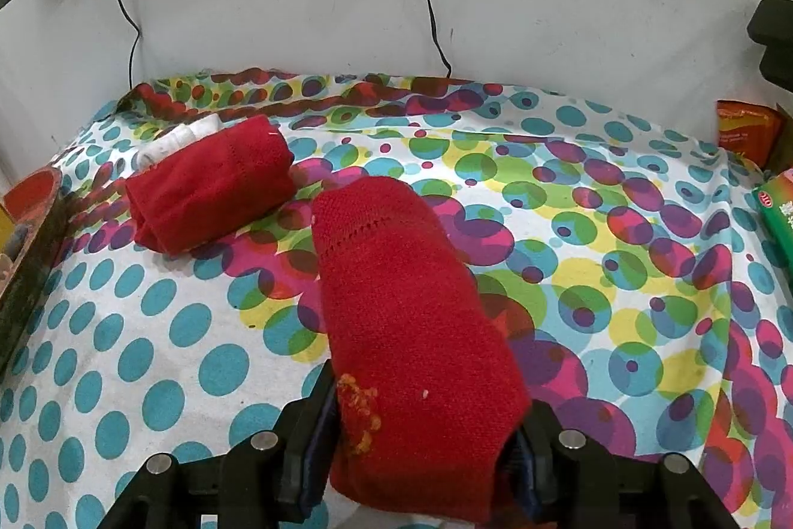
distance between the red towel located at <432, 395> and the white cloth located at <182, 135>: 24.4 cm
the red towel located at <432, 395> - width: 4.6 cm
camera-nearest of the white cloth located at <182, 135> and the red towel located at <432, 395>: The red towel
